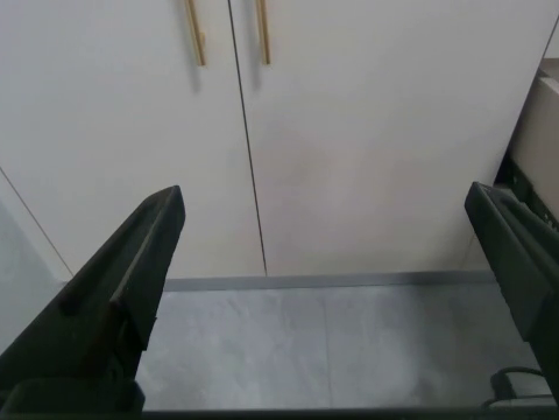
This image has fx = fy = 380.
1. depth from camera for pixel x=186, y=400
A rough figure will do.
About 0.70 metres.
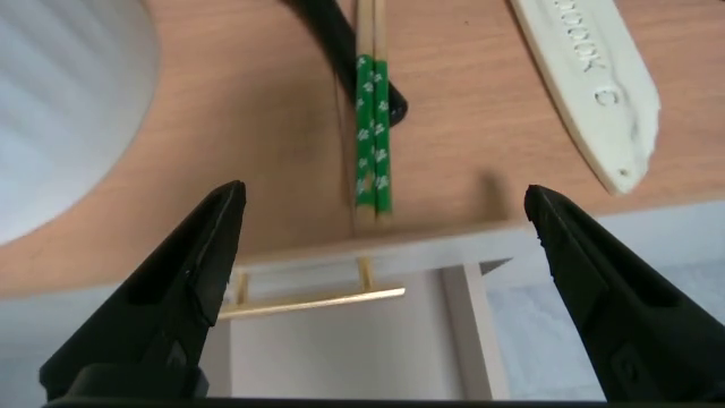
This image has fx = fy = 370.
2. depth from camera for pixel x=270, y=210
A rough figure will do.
About 0.16 metres.
